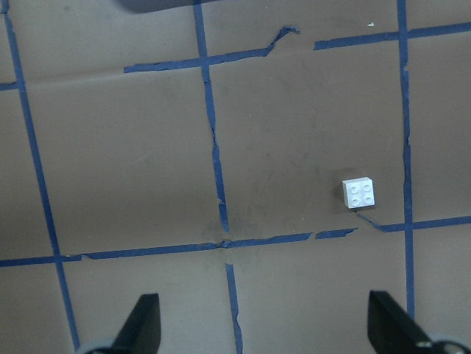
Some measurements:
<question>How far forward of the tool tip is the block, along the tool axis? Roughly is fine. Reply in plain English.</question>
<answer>About 0.26m.</answer>
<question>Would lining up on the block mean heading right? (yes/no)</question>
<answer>Yes</answer>
